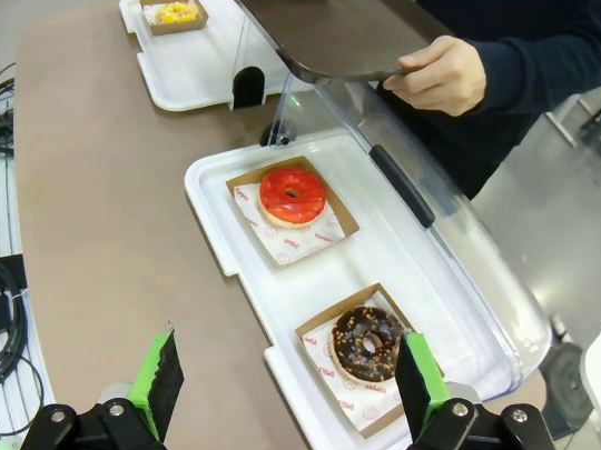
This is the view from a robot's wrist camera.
Which one's further back, point (503, 362) or point (132, 118)?
Point (132, 118) is the more distant one.

Which one's further back, point (194, 55) or point (381, 271)?
Point (194, 55) is the more distant one.

Which one's further back, point (558, 213) or point (342, 240)?
Point (558, 213) is the more distant one.

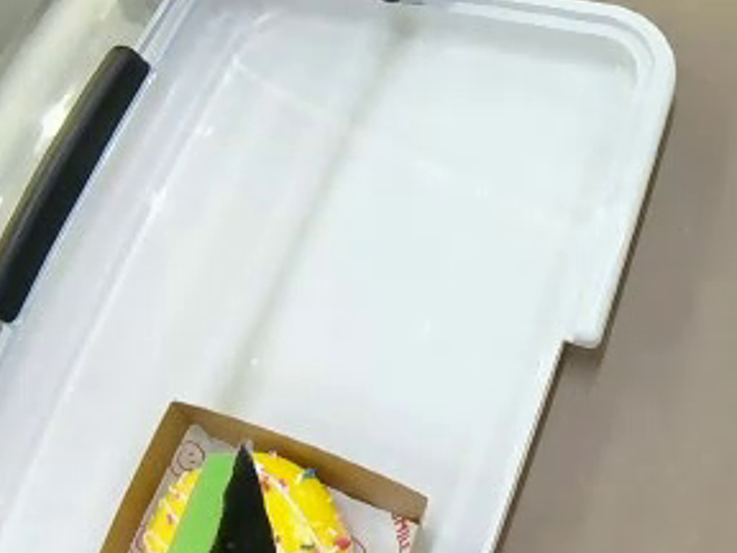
Which one's further back, point (218, 538) or point (346, 67)?
Point (346, 67) is the more distant one.

Which one's further back, point (569, 418) or point (415, 177)?
Point (415, 177) is the more distant one.

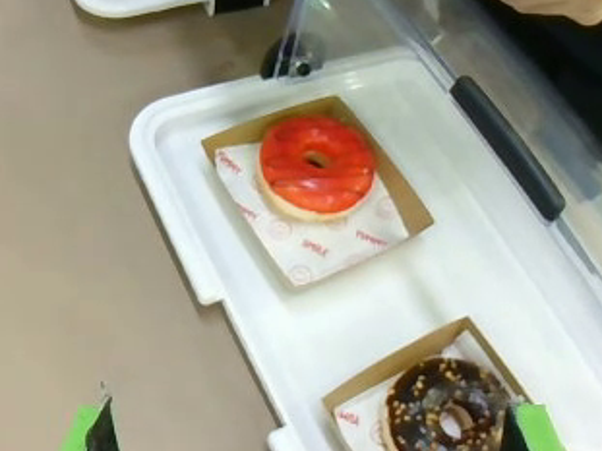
Which one's further back, point (482, 113) or point (103, 12)?
Point (103, 12) is the more distant one.

